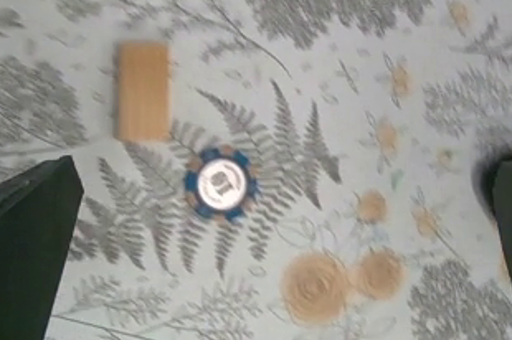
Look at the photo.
What's the minimum gripper opening that fits around the blue poker chip? I need it in cm. -> 4.0 centimetres
I need the actual distance from the small tan block at (142, 63) to the blue poker chip at (220, 179), not the on-screen one. I need it in cm. -> 7.5 centimetres
the depth at the blue poker chip? I need it in cm. -> 38.5 centimetres
